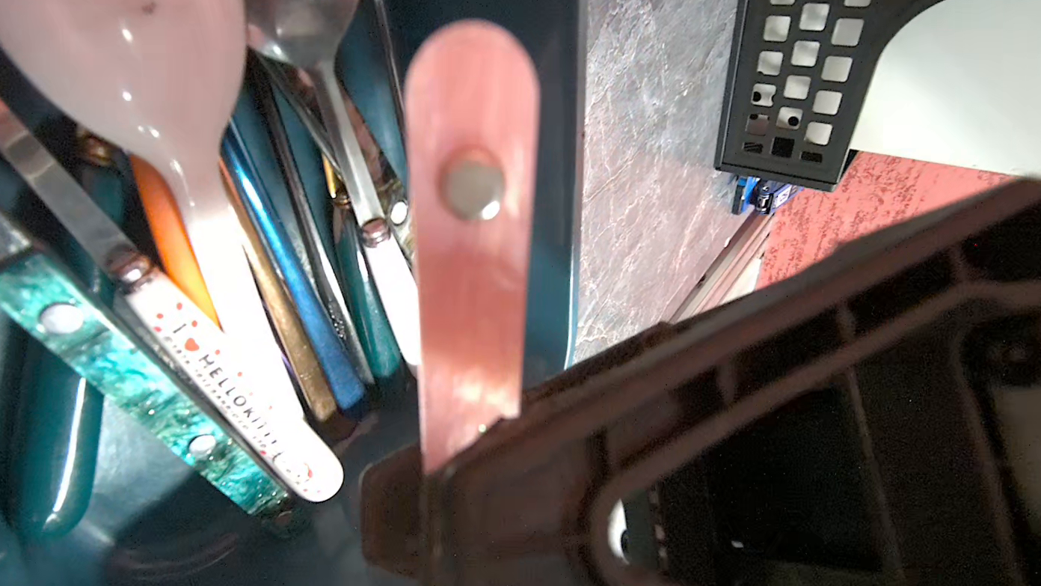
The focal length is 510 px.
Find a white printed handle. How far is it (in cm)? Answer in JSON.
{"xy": [279, 438], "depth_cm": 14.2}
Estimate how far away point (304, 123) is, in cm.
12.2
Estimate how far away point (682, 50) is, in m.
0.31
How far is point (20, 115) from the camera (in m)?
0.10
